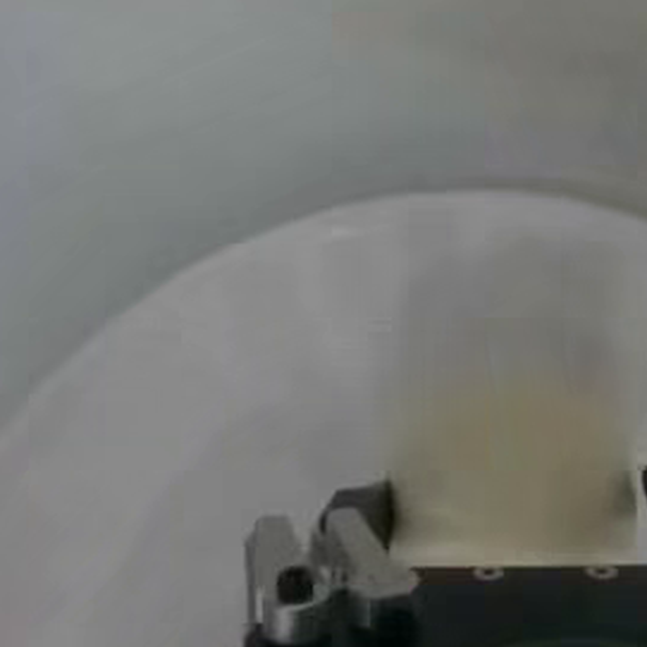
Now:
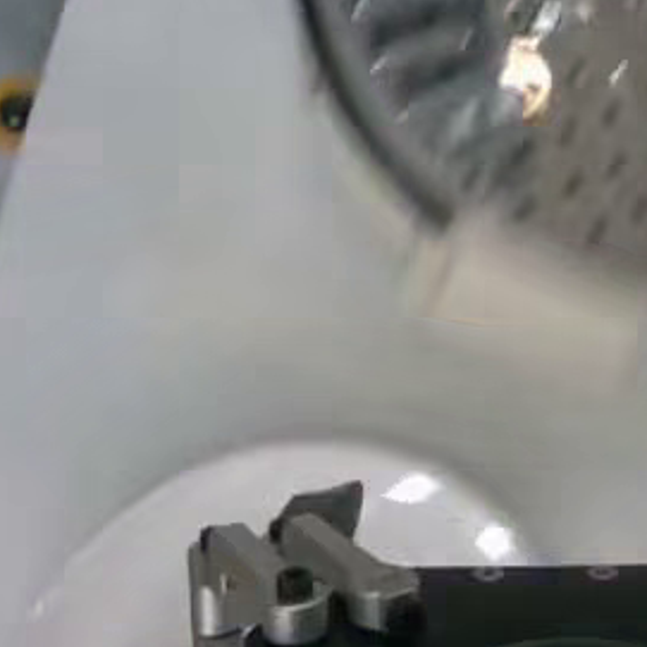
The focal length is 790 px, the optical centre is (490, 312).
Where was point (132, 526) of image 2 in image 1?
[86, 421]
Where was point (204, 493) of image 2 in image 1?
[220, 339]
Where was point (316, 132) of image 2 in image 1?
out of view
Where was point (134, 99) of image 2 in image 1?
out of view
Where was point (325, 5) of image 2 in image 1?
out of view
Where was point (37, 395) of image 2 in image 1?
out of view
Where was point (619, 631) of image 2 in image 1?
on the gripper
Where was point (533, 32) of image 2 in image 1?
out of view
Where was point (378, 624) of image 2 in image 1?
on the gripper
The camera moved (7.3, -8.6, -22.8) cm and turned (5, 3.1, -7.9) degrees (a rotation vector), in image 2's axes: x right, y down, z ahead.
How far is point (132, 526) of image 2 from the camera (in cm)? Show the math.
Same point in image 1: (86, 421)
Lens distortion: small
With the camera's turn undone = (86, 421) rotated by (-5, -3.1, 7.9) degrees = (8, 434)
Parallax in x = 8 − 132 = -124 px
Pixels from centre = 8 − 490 = -482 px
Depth = (focal length × move right − pixels from centre × move ahead) ÷ parallax = (790 × 7.3 − (-482) × (-22.8)) ÷ (-124) = (5767 − 10989.6) ÷ (-124) = -5222.6 ÷ (-124) = 42.1 cm
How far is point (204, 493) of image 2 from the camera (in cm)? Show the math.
Same point in image 1: (220, 339)
Lens distortion: small
With the camera's turn undone = (220, 339) rotated by (-5, -3.1, 7.9) degrees = (164, 368)
Parallax in y = 368 − 493 = -125 px
Pixels from centre = 368 − 312 = 56 px
Depth = (focal length × move down − pixels from centre × move ahead) ÷ parallax = (790 × (-8.6) − 56 × (-22.8)) ÷ (-125) = (-6794 − (-1276.8)) ÷ (-125) = -5517.2 ÷ (-125) = 44.1 cm
